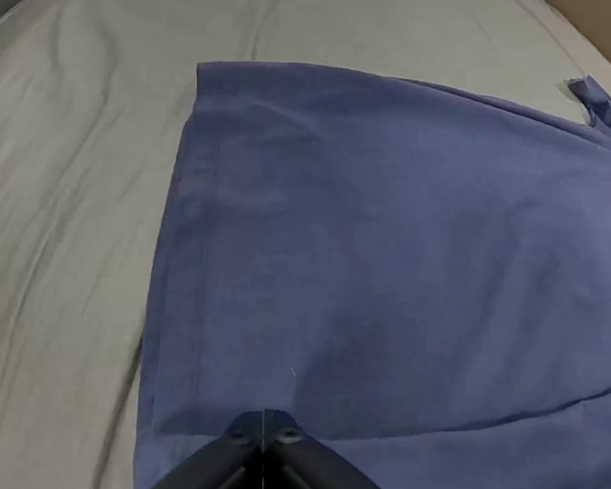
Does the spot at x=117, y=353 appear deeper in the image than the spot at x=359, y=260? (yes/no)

No

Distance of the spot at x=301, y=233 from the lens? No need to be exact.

Looks like 0.17 meters.

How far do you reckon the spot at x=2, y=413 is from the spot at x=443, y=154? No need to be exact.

About 0.31 meters apart.

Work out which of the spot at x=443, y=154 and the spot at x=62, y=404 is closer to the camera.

The spot at x=62, y=404 is nearer the lens.

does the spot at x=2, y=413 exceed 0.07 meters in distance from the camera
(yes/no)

Yes

